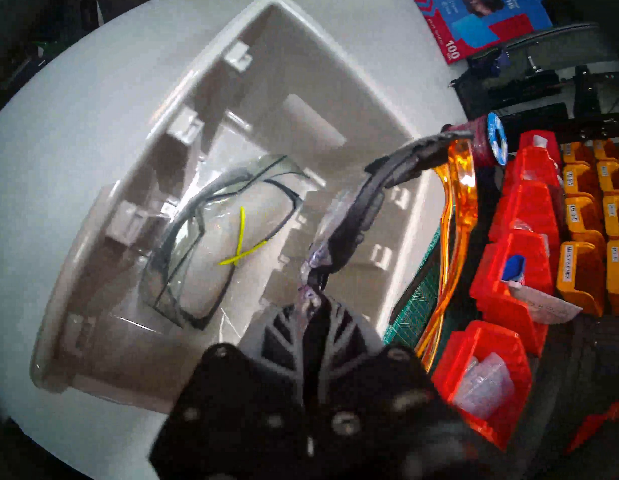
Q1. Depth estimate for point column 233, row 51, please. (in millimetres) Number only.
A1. 100

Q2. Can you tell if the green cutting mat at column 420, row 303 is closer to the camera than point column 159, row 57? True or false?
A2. False.

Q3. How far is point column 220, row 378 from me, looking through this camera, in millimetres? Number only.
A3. 67

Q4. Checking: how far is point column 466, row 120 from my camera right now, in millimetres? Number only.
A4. 471

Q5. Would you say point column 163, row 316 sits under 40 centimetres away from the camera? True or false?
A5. True.

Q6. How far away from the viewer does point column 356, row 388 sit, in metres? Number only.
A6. 0.06

